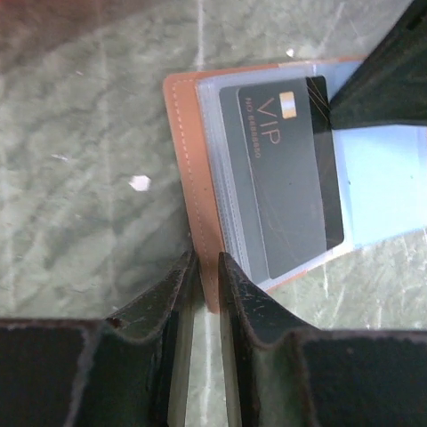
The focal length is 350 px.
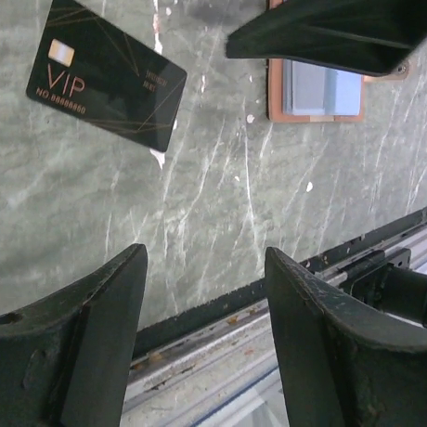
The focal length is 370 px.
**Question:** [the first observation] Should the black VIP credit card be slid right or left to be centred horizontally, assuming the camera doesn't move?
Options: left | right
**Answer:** left

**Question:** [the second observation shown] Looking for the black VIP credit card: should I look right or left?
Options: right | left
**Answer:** left

